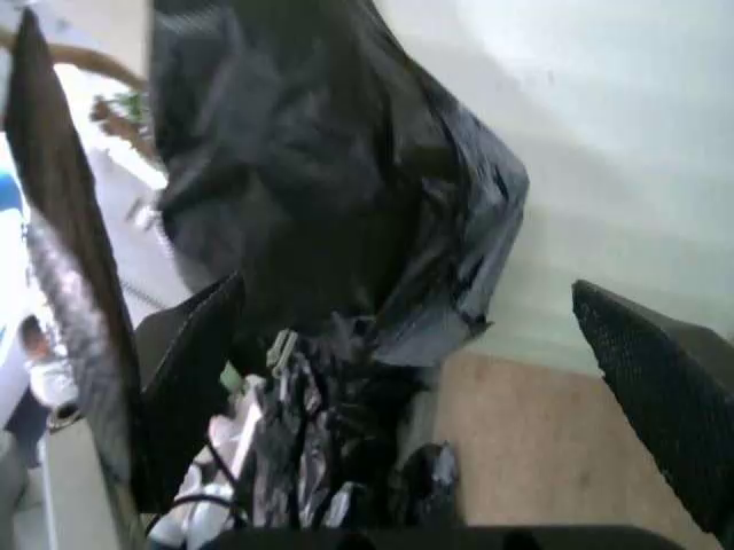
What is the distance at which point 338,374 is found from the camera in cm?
93.6

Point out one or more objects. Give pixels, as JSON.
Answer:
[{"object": "bag", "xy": [321, 183]}]

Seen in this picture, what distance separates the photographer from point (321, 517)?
0.824 m
